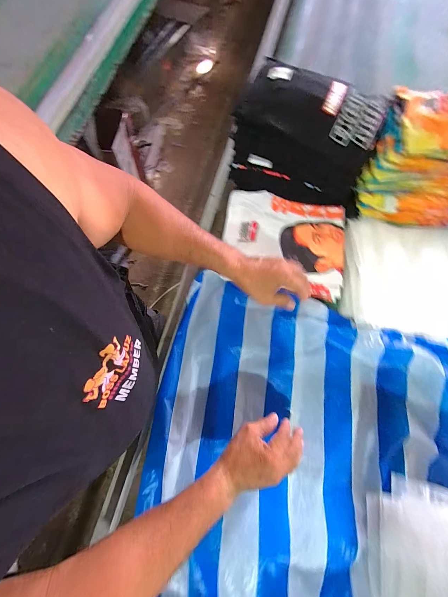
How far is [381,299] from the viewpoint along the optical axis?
58.8cm

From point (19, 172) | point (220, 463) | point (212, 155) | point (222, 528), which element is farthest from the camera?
point (212, 155)

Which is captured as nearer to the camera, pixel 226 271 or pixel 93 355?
pixel 93 355

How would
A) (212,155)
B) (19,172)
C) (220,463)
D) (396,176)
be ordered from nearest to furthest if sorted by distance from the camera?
1. (19,172)
2. (220,463)
3. (396,176)
4. (212,155)

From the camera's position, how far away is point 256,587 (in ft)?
1.210

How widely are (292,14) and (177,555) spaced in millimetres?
1564

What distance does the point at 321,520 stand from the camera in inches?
16.32

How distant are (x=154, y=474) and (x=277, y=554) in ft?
0.801

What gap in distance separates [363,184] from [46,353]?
2.205 feet

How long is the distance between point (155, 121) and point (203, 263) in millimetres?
1896

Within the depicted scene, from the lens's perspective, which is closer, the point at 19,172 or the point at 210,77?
the point at 19,172

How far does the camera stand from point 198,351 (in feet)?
1.623

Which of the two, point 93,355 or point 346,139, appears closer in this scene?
point 93,355

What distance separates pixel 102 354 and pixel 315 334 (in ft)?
1.347

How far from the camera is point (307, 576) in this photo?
377 millimetres

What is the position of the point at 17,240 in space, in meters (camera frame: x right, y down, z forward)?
(-0.133, -0.037, 0.153)

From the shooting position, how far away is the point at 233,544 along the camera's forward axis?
0.387 metres

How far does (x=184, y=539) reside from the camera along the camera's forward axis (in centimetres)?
29.0

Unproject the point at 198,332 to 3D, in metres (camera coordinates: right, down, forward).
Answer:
(-0.054, 0.073, 0.504)

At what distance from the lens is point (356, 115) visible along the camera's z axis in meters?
0.478

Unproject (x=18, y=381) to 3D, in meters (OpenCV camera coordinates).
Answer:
(-0.138, 0.056, 0.157)

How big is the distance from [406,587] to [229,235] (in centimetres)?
66.3

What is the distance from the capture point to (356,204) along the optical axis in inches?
23.49
